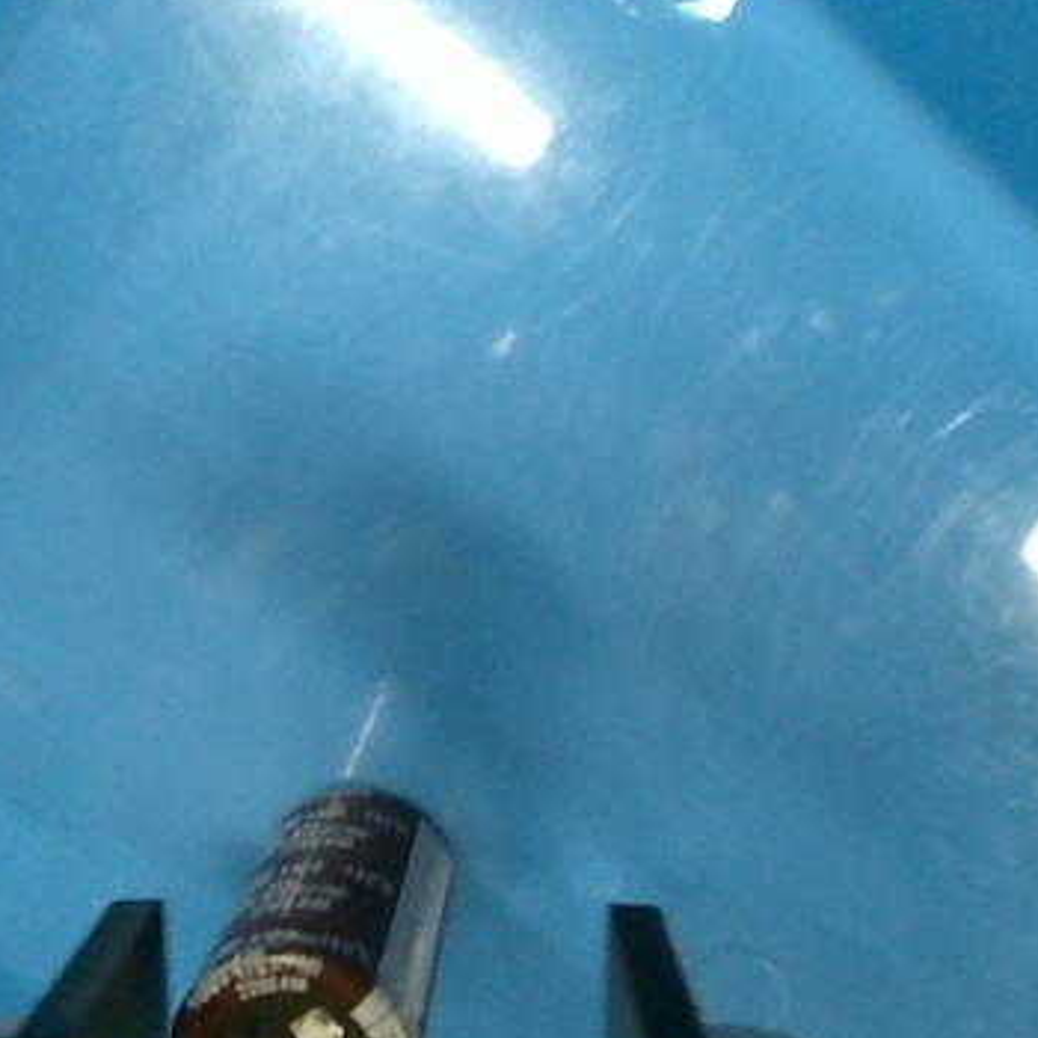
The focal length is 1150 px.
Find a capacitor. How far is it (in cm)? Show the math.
Position in the image: (330, 974)
Edge pixels: (213, 956), (432, 994)
Apparent span = sqrt((432 - 213)^2 + (994 - 956)^2) = 222 px
Real span: about 2.8 cm
Distance = focal length * real span / apparent span = 1150 * 2.8 / 222 = 14.5 cm
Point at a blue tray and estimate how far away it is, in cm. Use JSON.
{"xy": [831, 434], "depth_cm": 15.7}
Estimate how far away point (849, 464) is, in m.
0.158
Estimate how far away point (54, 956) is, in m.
0.191
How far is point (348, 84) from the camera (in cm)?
15.1
